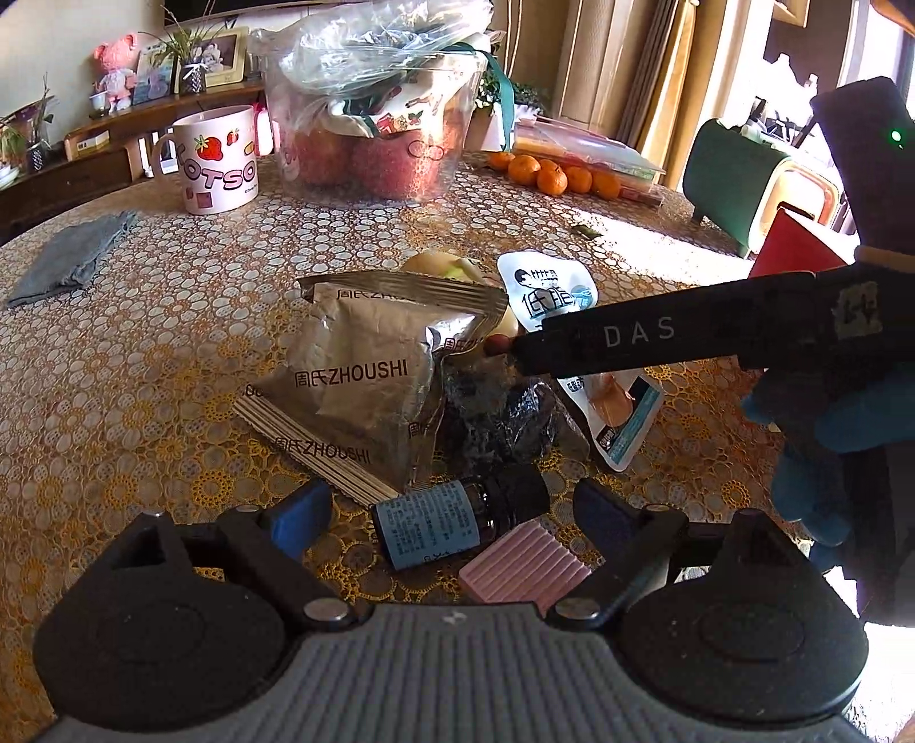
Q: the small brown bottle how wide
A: I'd say 2.5 cm.
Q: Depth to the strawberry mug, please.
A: It's 30.4 cm away.
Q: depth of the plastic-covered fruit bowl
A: Maybe 32.0 cm.
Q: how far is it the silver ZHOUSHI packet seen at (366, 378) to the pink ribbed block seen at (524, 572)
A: Somewhere around 9.4 cm.
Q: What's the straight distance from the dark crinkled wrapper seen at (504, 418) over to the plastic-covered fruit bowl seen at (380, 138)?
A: I'd say 27.9 cm.
